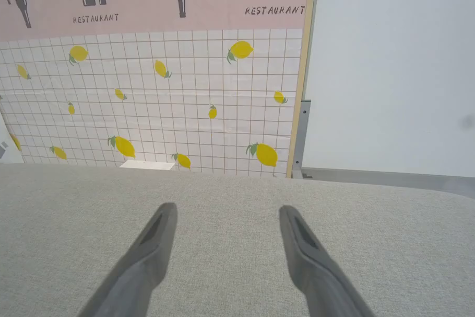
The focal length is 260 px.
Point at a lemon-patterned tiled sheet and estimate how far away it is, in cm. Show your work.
Position in the image: (177, 97)
Edges: (139, 33), (139, 159)
Apparent size = 159 - 33 = 126 px
True size ≈ 46.4 cm
Distance from the camera = focal length * true size / apparent size = 260 * 46.4 / 126 = 95.7 cm
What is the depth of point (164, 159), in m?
1.069
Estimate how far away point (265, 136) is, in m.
0.939
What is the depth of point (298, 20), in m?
0.750
